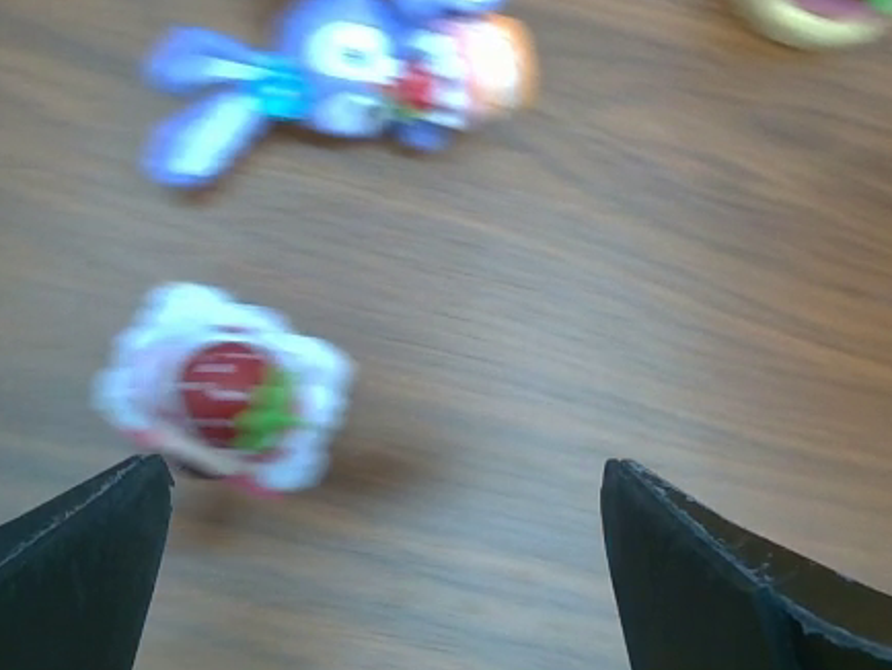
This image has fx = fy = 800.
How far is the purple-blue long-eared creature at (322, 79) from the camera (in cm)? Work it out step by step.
Physical size ~ 9.3 cm
Endpoints: (183, 109), (527, 37)
Size in the image = sqrt((527 - 183)**2 + (109 - 37)**2) = 351 px
Distance from the camera = focal length * physical size / size in the image = 800 * 9.3 / 351 = 21.2 cm
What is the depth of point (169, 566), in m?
0.21
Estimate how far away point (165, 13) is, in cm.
21.5
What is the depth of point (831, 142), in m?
0.25
